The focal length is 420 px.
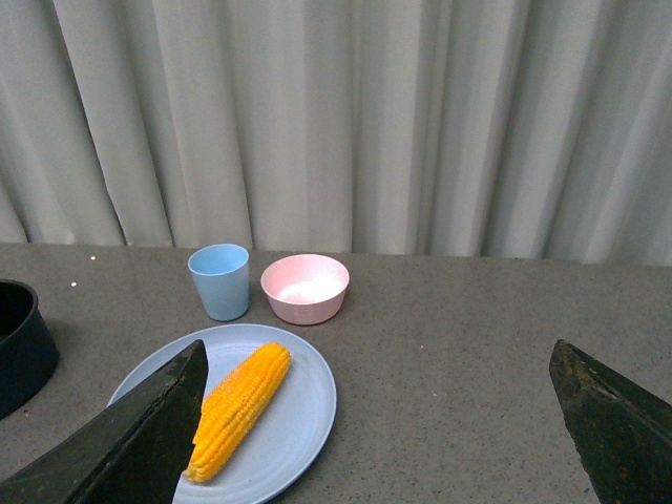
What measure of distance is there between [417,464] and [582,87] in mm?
530

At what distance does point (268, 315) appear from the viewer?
573mm

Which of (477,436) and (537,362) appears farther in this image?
(537,362)

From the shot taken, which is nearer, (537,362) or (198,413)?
(198,413)

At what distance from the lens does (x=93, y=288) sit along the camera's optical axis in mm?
634

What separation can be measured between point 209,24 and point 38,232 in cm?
51.4

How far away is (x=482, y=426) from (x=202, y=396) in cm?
38.7

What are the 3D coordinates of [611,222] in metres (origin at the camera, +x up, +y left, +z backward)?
(0.055, -0.431, -0.650)

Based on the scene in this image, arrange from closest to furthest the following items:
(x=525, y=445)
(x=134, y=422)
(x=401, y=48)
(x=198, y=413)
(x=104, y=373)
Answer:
(x=134, y=422) → (x=198, y=413) → (x=525, y=445) → (x=104, y=373) → (x=401, y=48)

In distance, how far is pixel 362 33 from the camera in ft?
1.874

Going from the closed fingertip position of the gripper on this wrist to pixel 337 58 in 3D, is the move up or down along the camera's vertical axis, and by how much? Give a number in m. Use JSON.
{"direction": "up", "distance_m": 0.295}

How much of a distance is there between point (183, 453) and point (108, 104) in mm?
638

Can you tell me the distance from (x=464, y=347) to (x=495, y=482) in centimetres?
17.4

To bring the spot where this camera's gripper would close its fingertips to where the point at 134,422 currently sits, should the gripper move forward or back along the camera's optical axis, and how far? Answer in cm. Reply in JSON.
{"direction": "back", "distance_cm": 2.9}

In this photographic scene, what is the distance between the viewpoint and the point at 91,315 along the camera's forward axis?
22.78 inches

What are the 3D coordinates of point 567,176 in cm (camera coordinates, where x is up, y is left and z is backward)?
(12.8, -37.0, -66.5)

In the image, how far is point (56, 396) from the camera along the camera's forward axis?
18.02 inches

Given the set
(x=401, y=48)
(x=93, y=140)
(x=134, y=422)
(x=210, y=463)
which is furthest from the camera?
(x=93, y=140)

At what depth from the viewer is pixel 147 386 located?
0.080 m

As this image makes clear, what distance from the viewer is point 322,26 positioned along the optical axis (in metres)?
0.542

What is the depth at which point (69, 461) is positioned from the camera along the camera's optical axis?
63 millimetres

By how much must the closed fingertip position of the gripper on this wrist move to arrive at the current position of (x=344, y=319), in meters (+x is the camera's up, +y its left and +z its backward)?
(-0.062, -0.003, -0.463)

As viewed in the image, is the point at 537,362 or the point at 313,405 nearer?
the point at 313,405

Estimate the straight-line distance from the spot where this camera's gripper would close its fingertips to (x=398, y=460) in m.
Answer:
0.332

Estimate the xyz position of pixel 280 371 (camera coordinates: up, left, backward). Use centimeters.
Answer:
(-12.0, 5.9, -43.8)

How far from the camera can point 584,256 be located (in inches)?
27.37

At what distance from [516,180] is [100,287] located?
0.670m
